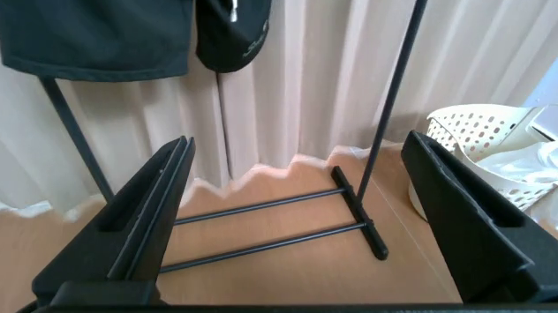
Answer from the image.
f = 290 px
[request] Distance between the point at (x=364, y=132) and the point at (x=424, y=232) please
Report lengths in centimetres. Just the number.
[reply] 46
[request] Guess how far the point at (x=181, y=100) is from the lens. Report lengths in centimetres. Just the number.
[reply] 92
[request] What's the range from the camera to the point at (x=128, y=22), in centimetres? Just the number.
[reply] 39
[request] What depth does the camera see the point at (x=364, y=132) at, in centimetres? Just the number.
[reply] 124
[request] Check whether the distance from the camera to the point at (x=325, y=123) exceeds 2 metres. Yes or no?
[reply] no
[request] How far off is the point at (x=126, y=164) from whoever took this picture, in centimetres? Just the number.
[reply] 100
